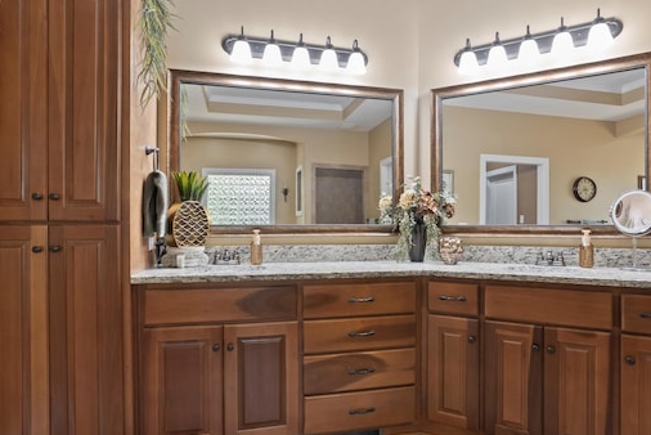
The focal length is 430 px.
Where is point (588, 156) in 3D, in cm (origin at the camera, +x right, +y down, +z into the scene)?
(153, -35, 243)

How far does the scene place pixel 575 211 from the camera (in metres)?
2.44

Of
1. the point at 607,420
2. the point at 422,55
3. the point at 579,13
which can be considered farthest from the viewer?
the point at 422,55

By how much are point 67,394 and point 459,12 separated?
3.07 metres

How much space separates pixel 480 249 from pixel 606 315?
0.90 meters

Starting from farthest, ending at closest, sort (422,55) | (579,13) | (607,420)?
(422,55) > (579,13) > (607,420)

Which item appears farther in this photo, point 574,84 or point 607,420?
point 574,84

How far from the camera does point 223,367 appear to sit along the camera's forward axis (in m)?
2.13

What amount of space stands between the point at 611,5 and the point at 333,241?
2110 millimetres

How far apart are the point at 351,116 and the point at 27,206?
184 centimetres

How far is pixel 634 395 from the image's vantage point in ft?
5.90

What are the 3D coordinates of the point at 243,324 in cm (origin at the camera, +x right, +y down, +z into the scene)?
(-40, 53, 216)

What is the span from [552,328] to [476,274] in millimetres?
428

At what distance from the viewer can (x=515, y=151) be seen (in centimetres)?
265

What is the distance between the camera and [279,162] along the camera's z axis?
277 centimetres

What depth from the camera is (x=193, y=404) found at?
2.11 m

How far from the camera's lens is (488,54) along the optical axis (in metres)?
2.73

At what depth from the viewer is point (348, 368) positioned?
88.8 inches

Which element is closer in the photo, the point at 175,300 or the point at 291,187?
the point at 175,300

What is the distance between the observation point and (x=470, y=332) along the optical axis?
2201 mm

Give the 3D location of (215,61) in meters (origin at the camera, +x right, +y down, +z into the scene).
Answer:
(-0.66, -0.95, 2.73)

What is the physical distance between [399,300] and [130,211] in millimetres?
1405
